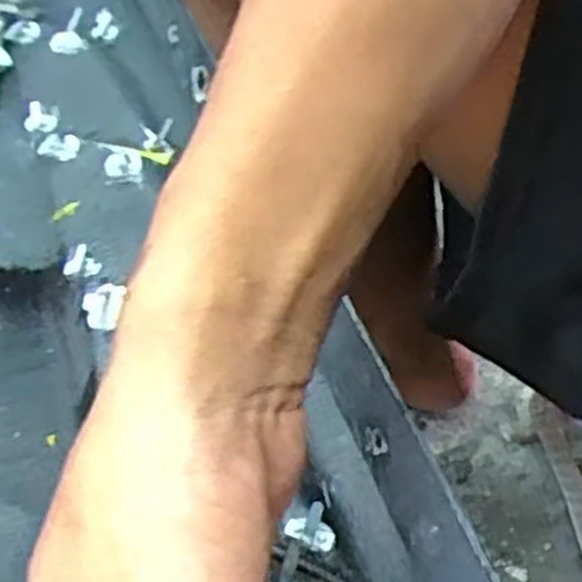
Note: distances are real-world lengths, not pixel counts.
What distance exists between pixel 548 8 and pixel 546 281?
0.131 m

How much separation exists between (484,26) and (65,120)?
342mm

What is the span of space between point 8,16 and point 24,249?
21.0 cm

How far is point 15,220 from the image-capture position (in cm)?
48.8

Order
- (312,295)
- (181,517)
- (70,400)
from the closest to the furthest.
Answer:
(181,517) → (312,295) → (70,400)

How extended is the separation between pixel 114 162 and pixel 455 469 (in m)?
0.343

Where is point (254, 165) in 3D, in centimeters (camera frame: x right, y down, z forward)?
(-0.9, -3.2, 22.1)

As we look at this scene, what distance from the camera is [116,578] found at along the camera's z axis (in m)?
0.188

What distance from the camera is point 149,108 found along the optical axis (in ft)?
1.704

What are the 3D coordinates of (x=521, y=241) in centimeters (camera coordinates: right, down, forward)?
(11.0, -2.3, 40.3)

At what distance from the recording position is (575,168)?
368mm

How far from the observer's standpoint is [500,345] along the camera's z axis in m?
0.472

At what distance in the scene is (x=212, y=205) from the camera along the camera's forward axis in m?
0.214

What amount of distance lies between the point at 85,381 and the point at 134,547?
0.207 meters

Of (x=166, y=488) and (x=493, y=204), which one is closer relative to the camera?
(x=166, y=488)

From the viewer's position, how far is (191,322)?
20.2 cm

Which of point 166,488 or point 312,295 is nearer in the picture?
point 166,488

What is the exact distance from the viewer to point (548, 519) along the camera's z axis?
61.2cm

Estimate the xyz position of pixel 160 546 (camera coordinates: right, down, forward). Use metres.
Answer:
(-0.030, 0.057, 0.186)

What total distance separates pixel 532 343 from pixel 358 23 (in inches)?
10.37

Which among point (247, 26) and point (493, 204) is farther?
point (493, 204)

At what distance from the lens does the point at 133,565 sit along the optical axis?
18.8cm

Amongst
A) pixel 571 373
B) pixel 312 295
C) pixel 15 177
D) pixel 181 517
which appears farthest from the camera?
pixel 15 177
